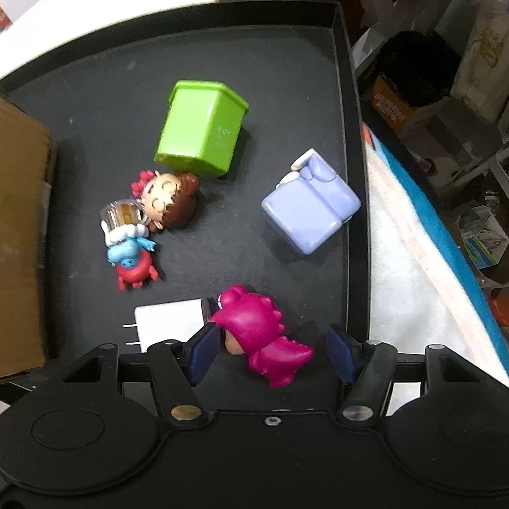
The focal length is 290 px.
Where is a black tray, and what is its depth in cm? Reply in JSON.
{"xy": [100, 91], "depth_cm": 20.1}
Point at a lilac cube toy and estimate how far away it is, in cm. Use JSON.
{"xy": [311, 204], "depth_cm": 14.8}
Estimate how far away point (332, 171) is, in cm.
15.0
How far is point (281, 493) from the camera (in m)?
0.04
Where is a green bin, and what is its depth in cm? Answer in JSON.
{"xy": [206, 112], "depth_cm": 14.8}
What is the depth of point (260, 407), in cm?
18.1
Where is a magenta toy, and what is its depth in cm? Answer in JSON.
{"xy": [249, 318], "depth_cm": 15.5}
